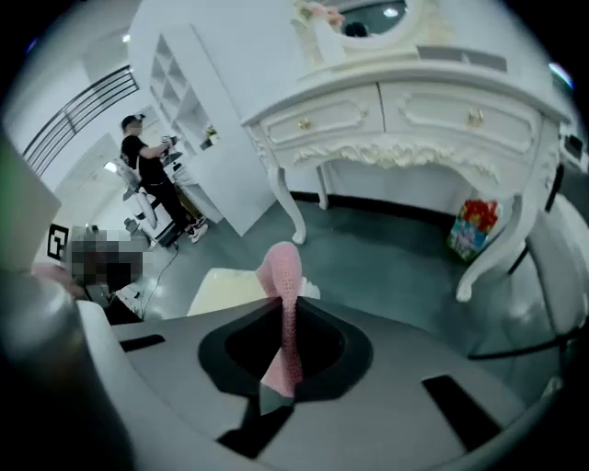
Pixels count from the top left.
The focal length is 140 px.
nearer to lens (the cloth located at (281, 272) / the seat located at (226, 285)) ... The cloth.
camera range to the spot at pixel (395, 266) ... 617 millimeters.
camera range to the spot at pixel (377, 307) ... 526 millimeters.
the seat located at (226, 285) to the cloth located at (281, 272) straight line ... 337 millimeters.
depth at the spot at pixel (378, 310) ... 516 millimeters.
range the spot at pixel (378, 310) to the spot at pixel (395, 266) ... 250 millimeters.
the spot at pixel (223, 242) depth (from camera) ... 1303 millimeters.
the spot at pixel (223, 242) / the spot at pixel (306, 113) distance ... 1301 millimeters.
